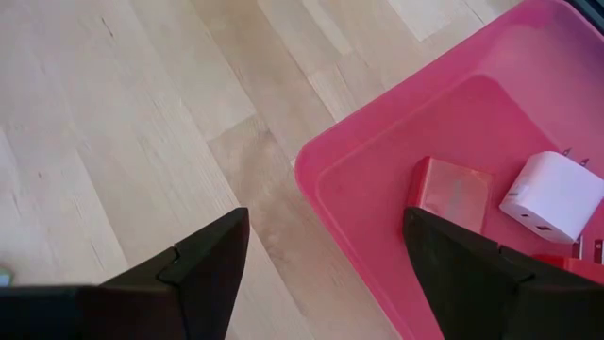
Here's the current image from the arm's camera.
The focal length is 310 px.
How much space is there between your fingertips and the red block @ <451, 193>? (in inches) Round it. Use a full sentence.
The distance from the fingertips to the red block @ <451, 193> is 5 inches.
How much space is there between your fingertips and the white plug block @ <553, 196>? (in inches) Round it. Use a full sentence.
The distance from the fingertips to the white plug block @ <553, 196> is 7 inches.
